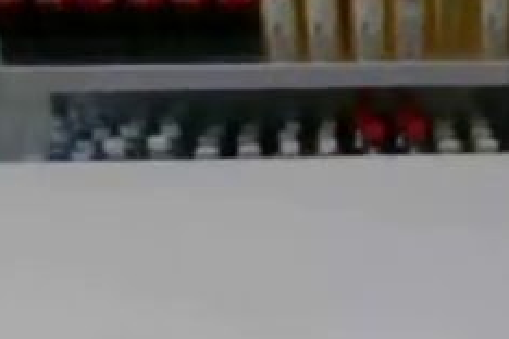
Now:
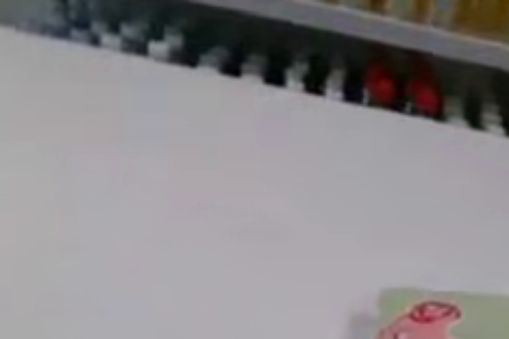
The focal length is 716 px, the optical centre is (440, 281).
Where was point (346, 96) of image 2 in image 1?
[339, 144]
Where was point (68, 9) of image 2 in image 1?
[71, 124]
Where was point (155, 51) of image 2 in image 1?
[155, 144]
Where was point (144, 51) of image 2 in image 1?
[144, 147]
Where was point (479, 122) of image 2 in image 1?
[469, 139]
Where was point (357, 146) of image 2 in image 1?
[338, 197]
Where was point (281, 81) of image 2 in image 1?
[275, 146]
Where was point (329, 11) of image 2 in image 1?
[306, 70]
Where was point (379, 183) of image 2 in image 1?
[362, 226]
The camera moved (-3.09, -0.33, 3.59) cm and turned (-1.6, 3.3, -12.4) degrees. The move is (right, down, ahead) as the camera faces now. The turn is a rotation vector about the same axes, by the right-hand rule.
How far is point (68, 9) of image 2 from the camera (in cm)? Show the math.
Match in image 1: (71, 124)
Lens distortion: small
Corrected for the turn = (71, 124) rotated by (1.6, -3.3, 12.4) degrees = (61, 15)
Parallax in x = 61 − 68 = -7 px, too small to triangulate
Depth ≈ 128.9 cm
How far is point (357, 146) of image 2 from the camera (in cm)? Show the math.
Match in image 1: (338, 197)
Lens distortion: small
Corrected for the turn = (338, 197) rotated by (1.6, -3.3, 12.4) degrees = (318, 151)
Parallax in x = 318 − 357 = -39 px
Pixels from centre = 318 − 440 = -122 px
Depth = (focal length × move right − pixels from centre × move ahead) ÷ parallax = (716 × (-3.09) − (-122) × 3.59) ÷ (-39) = (-2212.44 − (-437.98)) ÷ (-39) = -1774.46 ÷ (-39) = 45.5 cm
